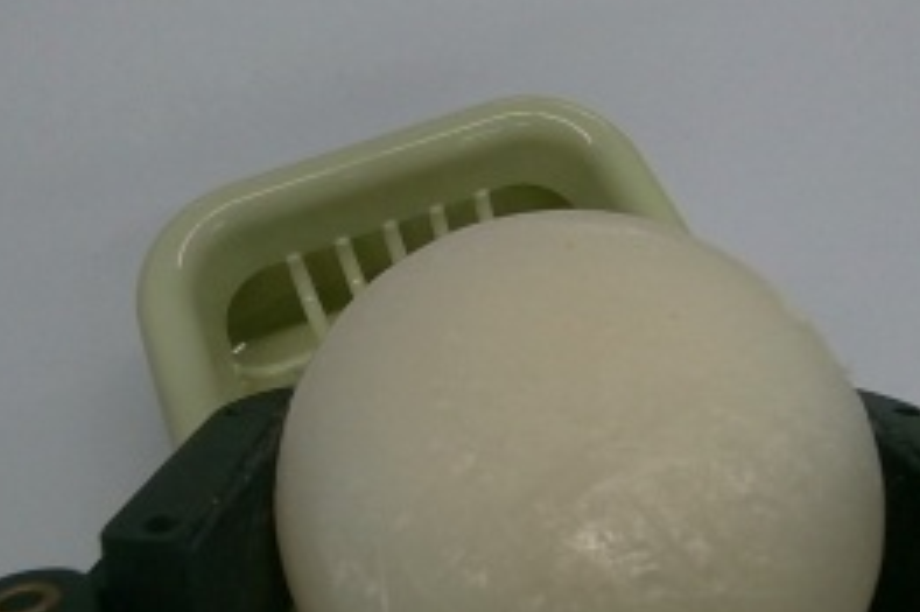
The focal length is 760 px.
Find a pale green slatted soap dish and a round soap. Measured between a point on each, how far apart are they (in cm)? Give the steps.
Pale green slatted soap dish: pixel (274, 246), depth ~ 12.6 cm
Round soap: pixel (578, 470), depth ~ 6.8 cm
Offset in the image plane ~ 5.3 cm
Depth offset = 12.6 - 6.8 = 5.8 cm
Distance = sqrt(offset in the image plane**2 + depth offset**2) = sqrt(5.3**2 + 5.8**2) = 7.9 cm
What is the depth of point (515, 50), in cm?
17.5
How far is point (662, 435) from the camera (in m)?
0.07
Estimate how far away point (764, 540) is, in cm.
6.8
